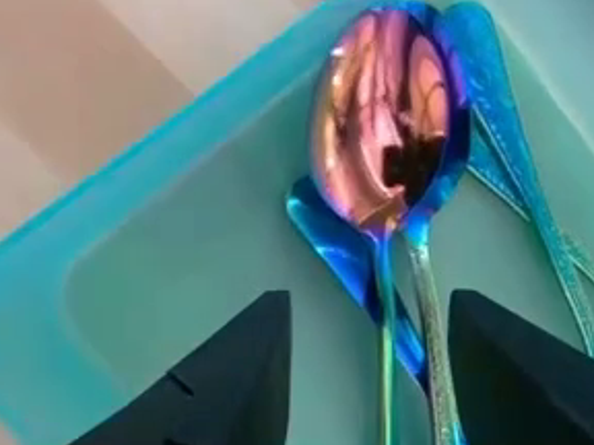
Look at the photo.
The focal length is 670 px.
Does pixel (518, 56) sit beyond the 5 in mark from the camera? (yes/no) Yes.
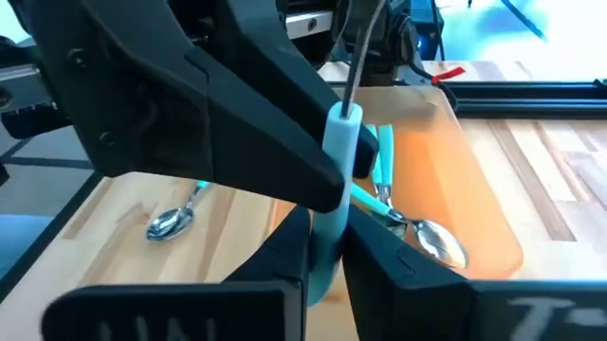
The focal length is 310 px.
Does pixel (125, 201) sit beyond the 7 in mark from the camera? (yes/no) Yes.
